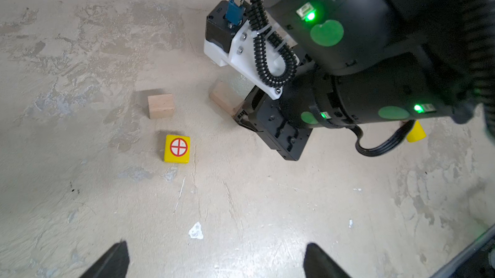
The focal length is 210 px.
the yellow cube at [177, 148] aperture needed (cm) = 2.9
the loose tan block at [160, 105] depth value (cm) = 24.9
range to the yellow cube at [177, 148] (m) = 0.250
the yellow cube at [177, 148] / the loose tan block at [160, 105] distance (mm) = 51
